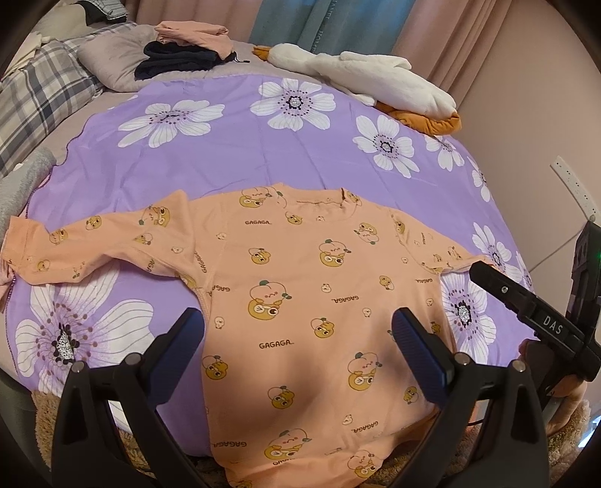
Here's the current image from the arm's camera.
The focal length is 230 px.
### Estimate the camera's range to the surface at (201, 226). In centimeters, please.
27.5

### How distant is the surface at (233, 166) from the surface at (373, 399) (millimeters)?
393

